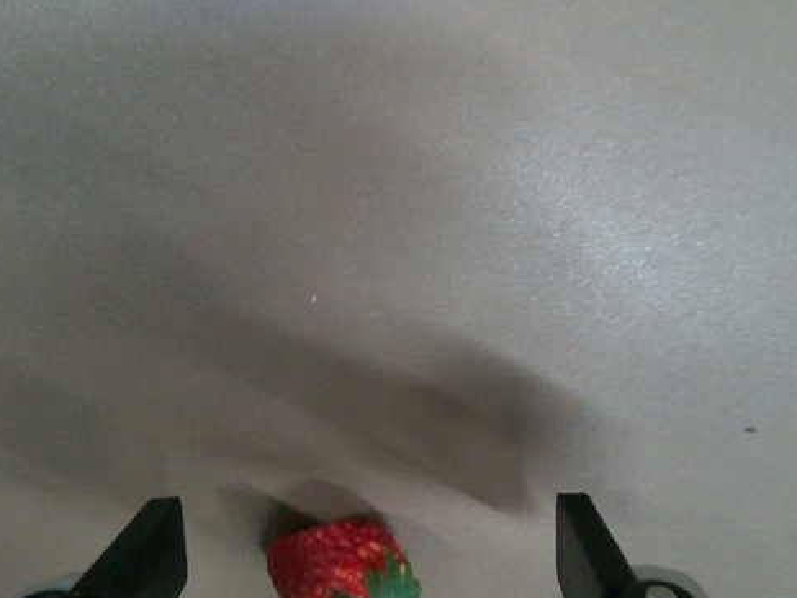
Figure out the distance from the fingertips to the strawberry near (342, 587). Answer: Looks like 1.0 in.
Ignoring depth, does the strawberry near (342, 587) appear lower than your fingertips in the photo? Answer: Yes.
